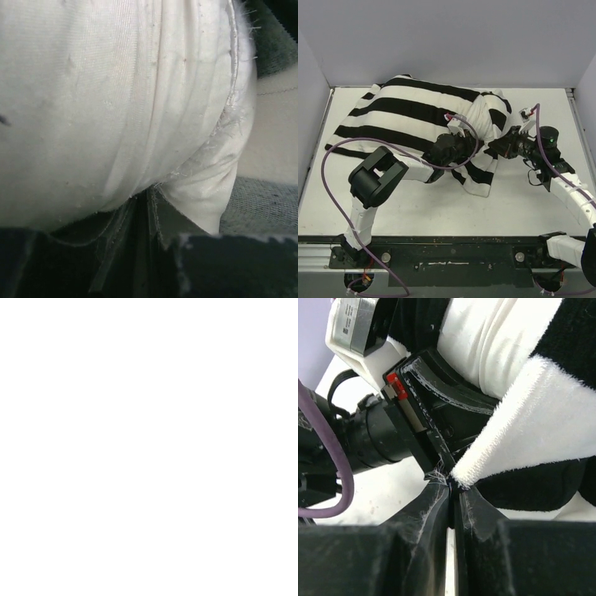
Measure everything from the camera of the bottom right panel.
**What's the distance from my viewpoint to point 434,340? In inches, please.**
About 8.1 inches from the camera.

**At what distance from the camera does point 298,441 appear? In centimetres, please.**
The camera is 19.8 centimetres from point 298,441.

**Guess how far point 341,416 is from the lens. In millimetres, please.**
Close to 243 millimetres.

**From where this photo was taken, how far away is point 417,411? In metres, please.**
Its depth is about 0.194 metres.

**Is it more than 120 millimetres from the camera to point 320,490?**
yes

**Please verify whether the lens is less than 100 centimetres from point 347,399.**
yes

